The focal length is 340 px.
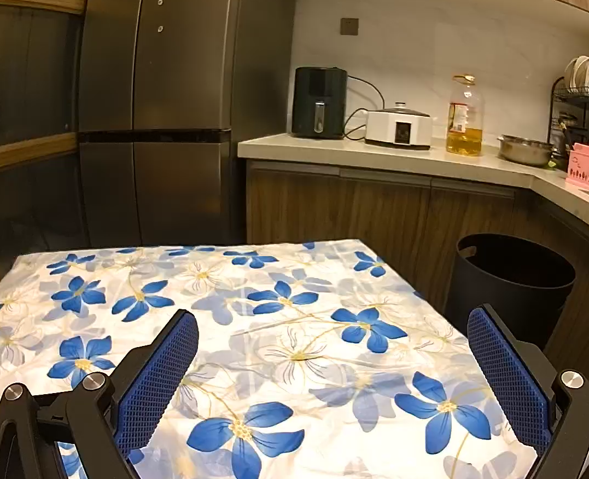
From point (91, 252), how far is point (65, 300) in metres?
0.202

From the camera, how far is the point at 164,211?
110.4cm

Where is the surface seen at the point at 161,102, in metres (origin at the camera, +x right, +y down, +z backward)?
(-0.446, -0.436, -0.963)

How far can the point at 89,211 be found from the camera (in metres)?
1.222

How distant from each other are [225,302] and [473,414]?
0.350 meters

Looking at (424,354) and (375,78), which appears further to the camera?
(375,78)

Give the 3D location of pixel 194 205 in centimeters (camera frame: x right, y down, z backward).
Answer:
(-33.0, -10.8, -106.5)

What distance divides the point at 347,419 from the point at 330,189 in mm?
851

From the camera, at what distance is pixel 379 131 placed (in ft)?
3.914

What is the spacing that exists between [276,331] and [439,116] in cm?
136.7

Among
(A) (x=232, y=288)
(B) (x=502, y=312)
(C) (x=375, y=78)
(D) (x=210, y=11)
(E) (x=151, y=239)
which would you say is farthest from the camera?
(C) (x=375, y=78)

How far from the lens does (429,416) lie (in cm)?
28.5

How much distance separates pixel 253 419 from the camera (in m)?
0.285

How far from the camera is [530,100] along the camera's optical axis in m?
1.213

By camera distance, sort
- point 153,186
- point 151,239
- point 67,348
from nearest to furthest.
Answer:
1. point 67,348
2. point 153,186
3. point 151,239

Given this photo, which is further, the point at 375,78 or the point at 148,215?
the point at 375,78

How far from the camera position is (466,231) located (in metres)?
0.994

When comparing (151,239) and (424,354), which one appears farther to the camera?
(151,239)

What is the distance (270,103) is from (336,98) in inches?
10.67

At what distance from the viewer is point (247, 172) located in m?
1.120

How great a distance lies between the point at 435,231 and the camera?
40.25 inches

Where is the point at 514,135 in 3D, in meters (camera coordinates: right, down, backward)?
(1.056, -0.496, -1.297)

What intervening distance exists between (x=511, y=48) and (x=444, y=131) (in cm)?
57.0
